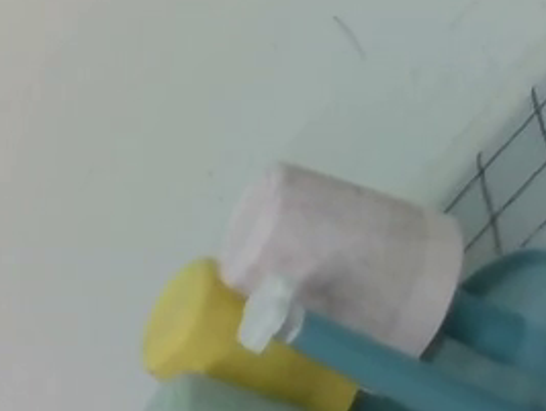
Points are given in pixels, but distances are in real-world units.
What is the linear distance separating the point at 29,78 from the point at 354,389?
23.1cm

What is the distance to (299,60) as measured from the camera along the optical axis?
586mm

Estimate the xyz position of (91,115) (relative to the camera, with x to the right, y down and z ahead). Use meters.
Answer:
(-0.088, -0.044, 0.610)

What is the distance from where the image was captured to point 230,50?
58.5 centimetres

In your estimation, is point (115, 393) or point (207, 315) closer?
point (207, 315)

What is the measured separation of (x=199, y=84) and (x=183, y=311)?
0.492 ft

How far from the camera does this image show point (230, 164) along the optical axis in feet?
2.035

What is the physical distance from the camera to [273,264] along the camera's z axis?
449mm

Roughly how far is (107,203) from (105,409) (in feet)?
0.469

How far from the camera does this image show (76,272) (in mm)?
664

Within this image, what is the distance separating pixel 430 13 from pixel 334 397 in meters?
0.194

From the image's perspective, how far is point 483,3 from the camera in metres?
0.563

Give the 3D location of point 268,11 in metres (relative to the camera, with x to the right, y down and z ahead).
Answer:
(-0.002, -0.090, 0.574)

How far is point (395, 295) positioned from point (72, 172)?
0.774 feet

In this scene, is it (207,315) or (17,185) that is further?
(17,185)

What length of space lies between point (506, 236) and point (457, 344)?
0.060 metres

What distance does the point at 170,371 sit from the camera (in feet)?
1.575

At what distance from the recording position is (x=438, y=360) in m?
0.513

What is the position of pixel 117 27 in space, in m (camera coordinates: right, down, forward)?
(-0.072, -0.083, 0.583)

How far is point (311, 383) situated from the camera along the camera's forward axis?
1.544 feet
